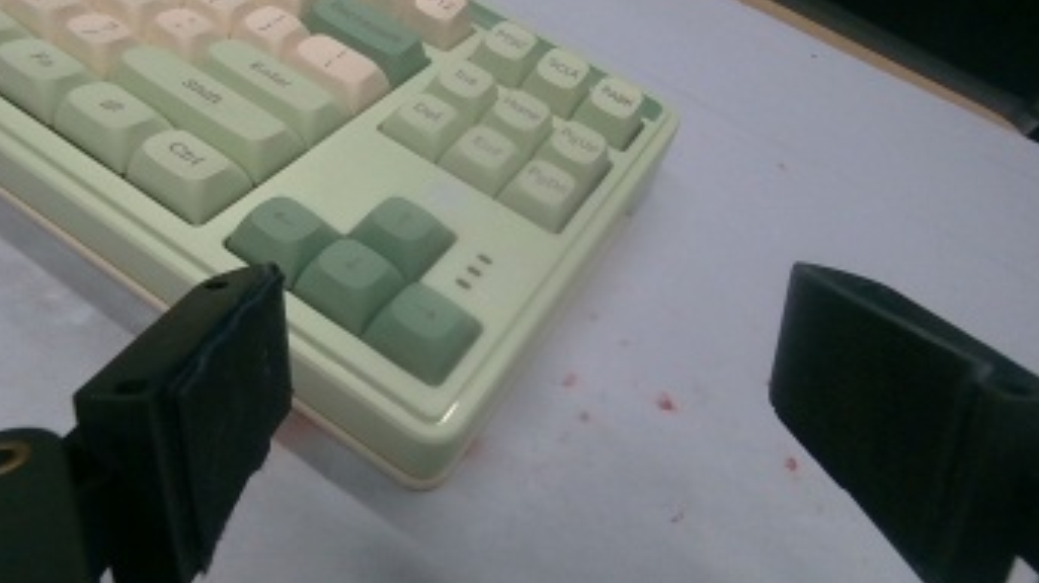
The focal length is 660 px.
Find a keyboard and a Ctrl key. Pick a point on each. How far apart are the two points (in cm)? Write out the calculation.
Keyboard: pixel (226, 89), depth ≈ 16.9 cm
Ctrl key: pixel (183, 171), depth ≈ 14.7 cm
Offset in the image plane ≈ 2.5 cm
Depth offset = 16.9 - 14.7 = 2.2 cm
Distance = √(offset in the image plane² + depth offset²) = √(2.5² + 2.2²) = 3.3 cm
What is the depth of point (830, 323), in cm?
8.5
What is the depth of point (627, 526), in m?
0.153
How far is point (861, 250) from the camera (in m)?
0.258
